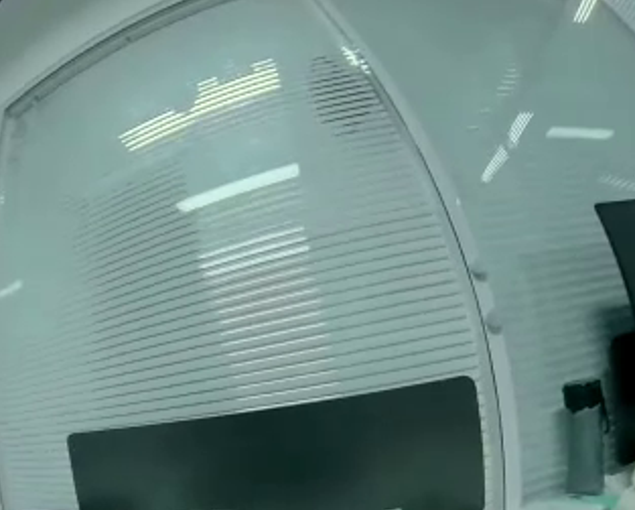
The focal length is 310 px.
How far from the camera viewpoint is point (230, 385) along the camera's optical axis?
509 mm

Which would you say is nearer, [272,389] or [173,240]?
[272,389]

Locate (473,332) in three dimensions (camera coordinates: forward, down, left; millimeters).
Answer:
(547, 120, -282)

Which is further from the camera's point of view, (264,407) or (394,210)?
(394,210)

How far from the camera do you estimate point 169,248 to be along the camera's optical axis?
0.621 meters

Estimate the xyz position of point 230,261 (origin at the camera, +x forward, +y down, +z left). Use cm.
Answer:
(60.4, 0.7, 16.9)

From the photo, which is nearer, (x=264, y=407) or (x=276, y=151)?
(x=264, y=407)

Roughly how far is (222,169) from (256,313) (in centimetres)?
34.4

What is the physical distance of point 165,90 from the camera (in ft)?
2.704

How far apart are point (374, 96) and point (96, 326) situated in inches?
32.56

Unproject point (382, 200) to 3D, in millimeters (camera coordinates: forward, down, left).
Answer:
(647, -107, -126)

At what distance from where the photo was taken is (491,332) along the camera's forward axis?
21.31 inches

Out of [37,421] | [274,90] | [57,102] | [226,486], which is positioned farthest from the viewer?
[57,102]

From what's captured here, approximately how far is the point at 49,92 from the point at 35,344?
1.037 meters

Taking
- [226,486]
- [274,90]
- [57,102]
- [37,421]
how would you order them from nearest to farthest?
[226,486], [37,421], [274,90], [57,102]

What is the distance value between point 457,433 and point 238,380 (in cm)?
38.5

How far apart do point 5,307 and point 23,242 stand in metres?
0.206

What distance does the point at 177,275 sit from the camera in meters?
0.596

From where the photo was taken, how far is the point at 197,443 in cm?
42.7

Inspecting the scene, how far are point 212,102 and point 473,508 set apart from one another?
102.4 centimetres

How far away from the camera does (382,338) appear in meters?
0.542

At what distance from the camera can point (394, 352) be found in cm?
53.3

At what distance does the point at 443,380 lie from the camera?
47.5 cm
